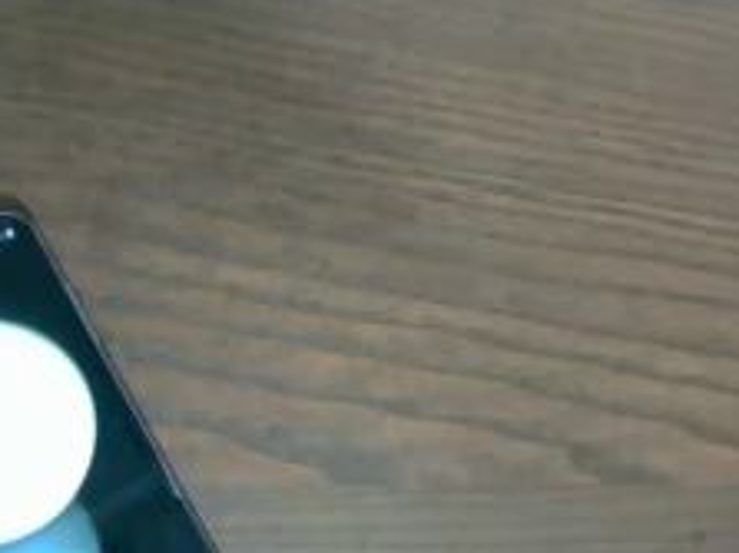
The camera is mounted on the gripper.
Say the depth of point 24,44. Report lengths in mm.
About 296 mm
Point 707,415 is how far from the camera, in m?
About 0.356 m
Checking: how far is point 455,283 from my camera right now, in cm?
About 33.1 cm
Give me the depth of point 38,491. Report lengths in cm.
About 27.0 cm
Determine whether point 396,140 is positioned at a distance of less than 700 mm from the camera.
Yes
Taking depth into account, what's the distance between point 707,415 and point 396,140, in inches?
About 5.5 in
